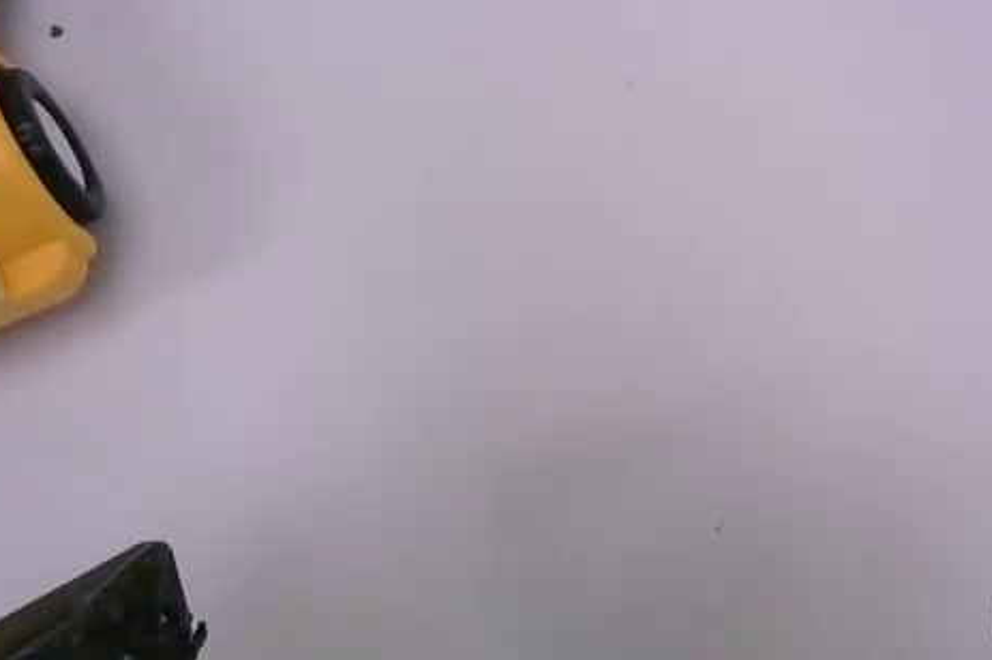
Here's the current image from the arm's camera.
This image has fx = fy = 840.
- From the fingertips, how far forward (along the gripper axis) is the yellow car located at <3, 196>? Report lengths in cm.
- 4.3 cm
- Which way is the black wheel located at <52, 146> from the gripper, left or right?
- Left
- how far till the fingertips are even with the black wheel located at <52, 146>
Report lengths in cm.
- 5.3 cm
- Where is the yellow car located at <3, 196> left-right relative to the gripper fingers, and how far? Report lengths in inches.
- Left by 3.4 in
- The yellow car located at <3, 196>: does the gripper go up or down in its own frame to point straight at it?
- Up
